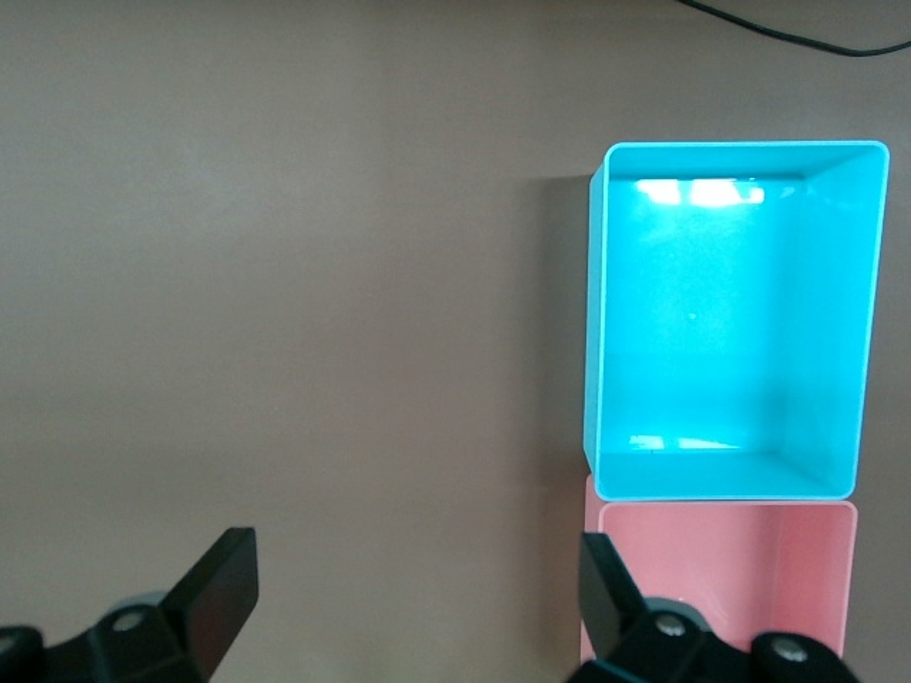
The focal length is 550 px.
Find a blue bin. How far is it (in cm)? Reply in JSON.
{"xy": [735, 249], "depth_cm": 57.5}
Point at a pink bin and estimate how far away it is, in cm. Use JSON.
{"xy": [763, 565], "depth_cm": 62.2}
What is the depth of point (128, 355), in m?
0.60
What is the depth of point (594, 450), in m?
0.53
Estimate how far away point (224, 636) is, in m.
0.13
